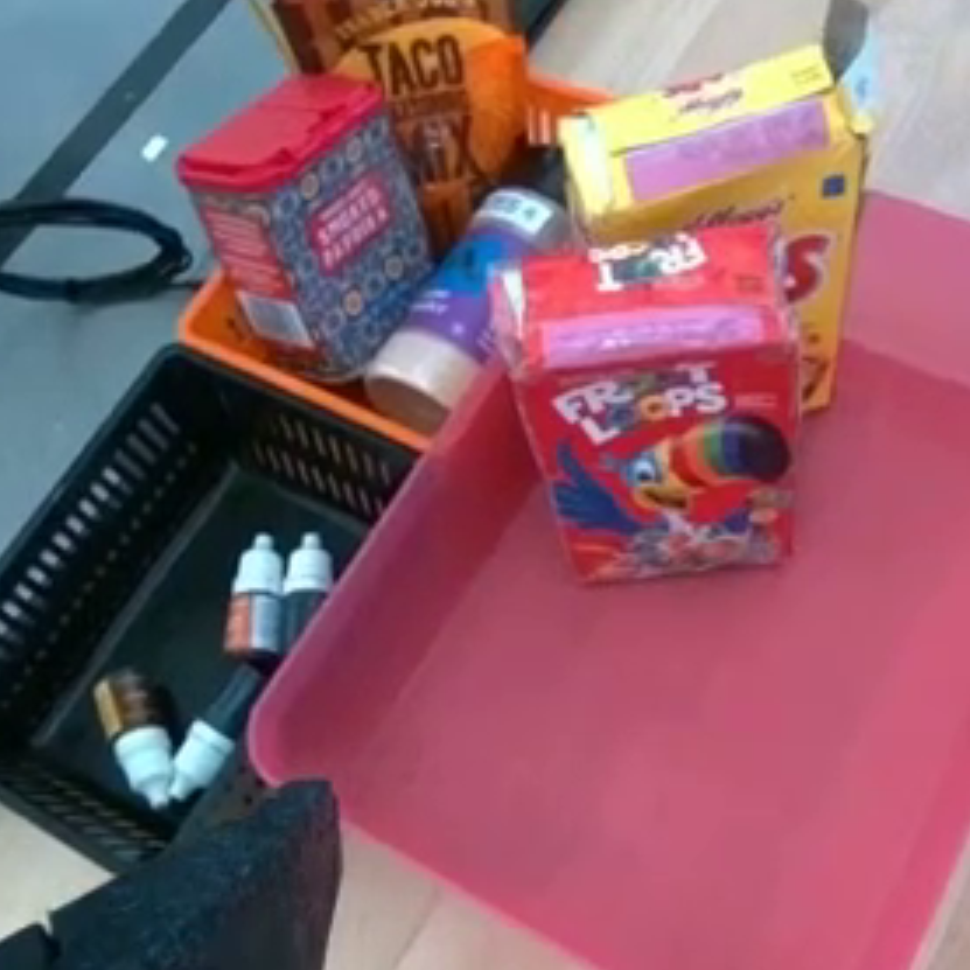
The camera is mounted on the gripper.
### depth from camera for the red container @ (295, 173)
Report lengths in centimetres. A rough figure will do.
35 centimetres

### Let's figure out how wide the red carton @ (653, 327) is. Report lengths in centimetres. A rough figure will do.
7 centimetres

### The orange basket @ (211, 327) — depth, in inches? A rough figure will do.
15 inches

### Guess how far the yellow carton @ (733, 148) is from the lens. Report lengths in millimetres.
296 millimetres

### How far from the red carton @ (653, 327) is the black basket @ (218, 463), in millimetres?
208 millimetres

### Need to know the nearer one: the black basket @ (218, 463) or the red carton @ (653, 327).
the red carton

